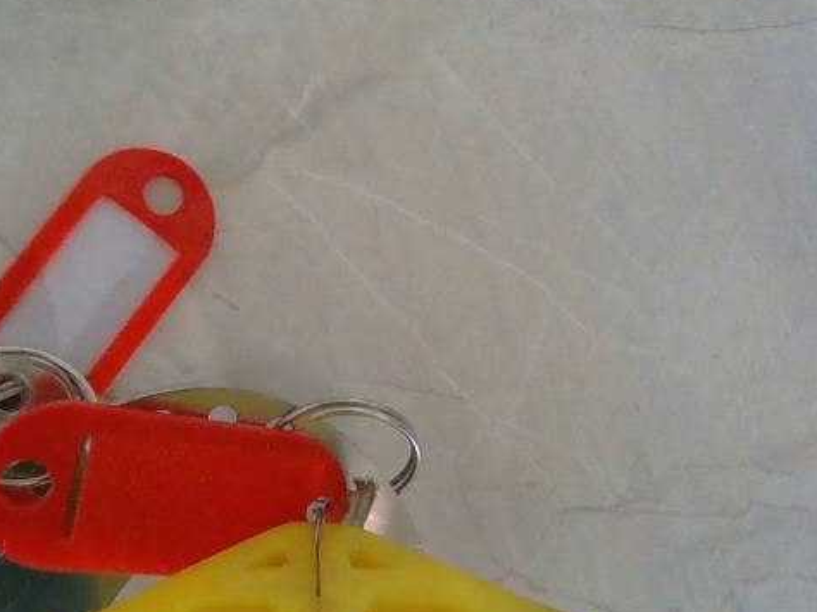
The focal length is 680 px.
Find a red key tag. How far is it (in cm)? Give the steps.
Position in the image: (147, 493)
Endpoints: (155, 573), (163, 414)
Size in the image = √((163 − 155)² + (573 − 414)²) = 159 px
Physical size ≈ 2.2 cm
Distance from the camera = focal length × physical size ÷ size in the image = 680 × 2.2 ÷ 159 = 9.4 cm
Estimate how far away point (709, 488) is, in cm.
14.4
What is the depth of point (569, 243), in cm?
13.0
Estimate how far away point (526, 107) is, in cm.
12.6
